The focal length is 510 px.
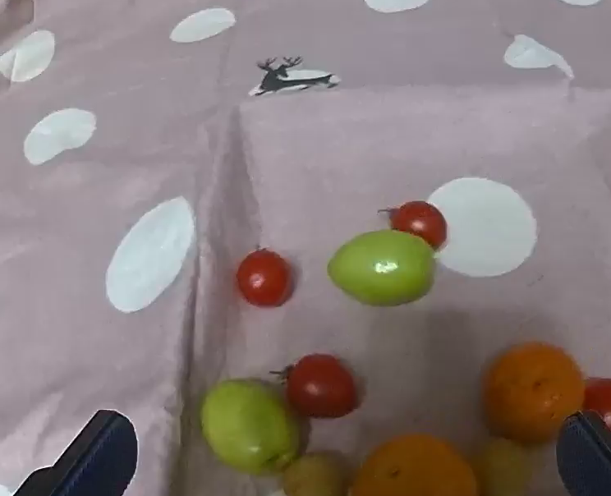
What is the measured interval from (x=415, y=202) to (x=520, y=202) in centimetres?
7.0

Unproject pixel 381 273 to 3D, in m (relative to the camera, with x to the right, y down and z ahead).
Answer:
(0.036, 0.012, 0.236)

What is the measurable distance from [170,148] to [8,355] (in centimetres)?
17.5

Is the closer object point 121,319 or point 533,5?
point 121,319

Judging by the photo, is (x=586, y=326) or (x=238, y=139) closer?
(x=586, y=326)

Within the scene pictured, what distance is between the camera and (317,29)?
0.443 m

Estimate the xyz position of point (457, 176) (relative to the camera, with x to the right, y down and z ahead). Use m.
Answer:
(0.092, -0.044, 0.297)

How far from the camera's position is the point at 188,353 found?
220mm

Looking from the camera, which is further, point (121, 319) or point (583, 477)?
point (121, 319)

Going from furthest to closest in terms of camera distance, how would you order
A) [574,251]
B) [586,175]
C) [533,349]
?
[586,175]
[574,251]
[533,349]

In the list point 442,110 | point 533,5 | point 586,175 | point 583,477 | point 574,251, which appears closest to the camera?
point 583,477

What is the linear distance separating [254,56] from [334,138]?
163mm

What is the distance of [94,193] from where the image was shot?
1.070ft

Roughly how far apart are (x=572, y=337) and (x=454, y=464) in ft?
0.338

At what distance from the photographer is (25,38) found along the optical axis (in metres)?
0.467

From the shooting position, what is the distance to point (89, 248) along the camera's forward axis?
0.296m

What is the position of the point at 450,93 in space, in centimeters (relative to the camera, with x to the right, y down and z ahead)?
(9.4, -10.3, 31.4)

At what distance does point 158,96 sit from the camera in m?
0.400

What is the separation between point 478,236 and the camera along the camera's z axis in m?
0.269

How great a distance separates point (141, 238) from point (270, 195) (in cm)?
8.0

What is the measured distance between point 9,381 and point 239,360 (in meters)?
0.137

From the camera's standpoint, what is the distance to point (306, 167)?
308mm

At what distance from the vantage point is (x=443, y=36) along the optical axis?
1.335 ft
